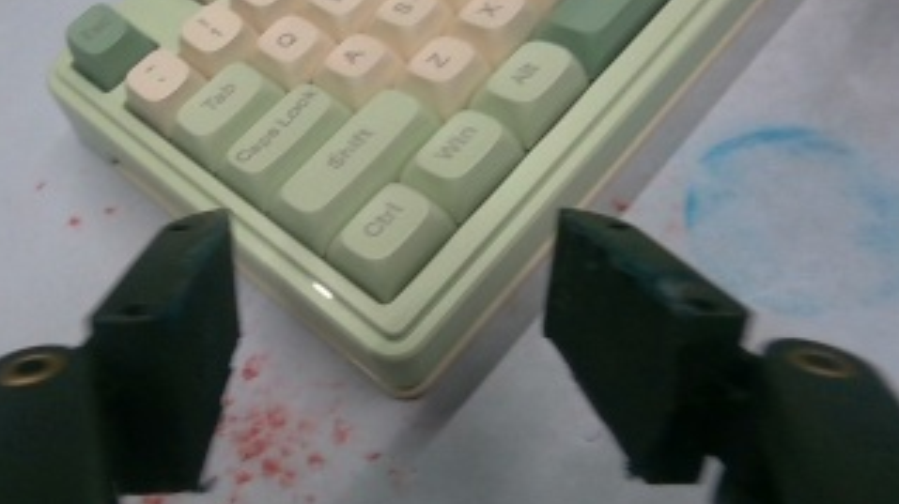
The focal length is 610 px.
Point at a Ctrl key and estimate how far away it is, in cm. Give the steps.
Position in the image: (393, 237)
Edge pixels: (352, 278), (430, 200)
Size in pixels = sqrt((430 - 352)^2 + (278 - 200)^2) = 110 px
Actual size: about 2.2 cm
Distance from the camera = focal length * actual size / size in pixels = 610 * 2.2 / 110 = 12.2 cm
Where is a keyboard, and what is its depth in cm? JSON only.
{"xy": [379, 102], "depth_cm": 13.8}
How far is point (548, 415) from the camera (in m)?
0.127
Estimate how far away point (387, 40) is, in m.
0.149
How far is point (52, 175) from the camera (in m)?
0.197
